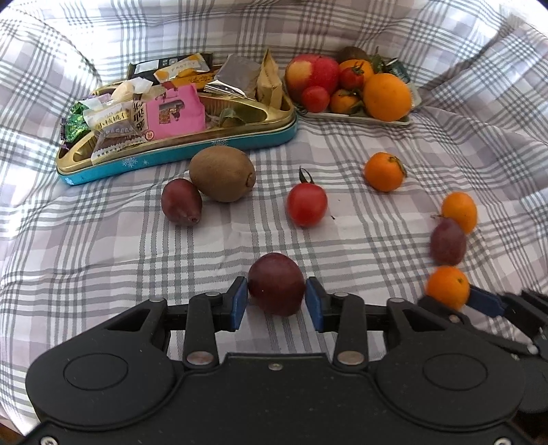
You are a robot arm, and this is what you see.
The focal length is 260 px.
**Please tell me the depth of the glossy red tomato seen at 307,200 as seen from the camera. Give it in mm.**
204 mm

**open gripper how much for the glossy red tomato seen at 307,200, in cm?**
3.4 cm

